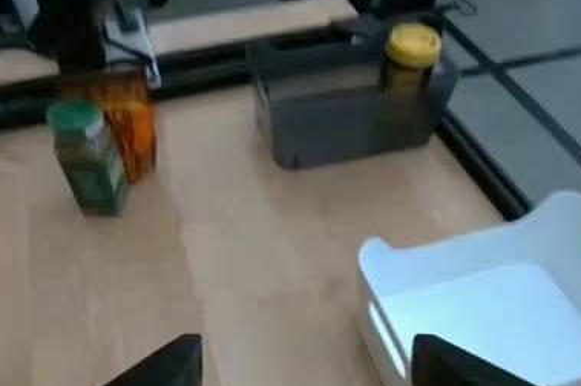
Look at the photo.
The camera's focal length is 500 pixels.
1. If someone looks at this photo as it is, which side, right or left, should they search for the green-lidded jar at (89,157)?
left
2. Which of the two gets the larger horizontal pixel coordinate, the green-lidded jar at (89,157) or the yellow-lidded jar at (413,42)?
the yellow-lidded jar
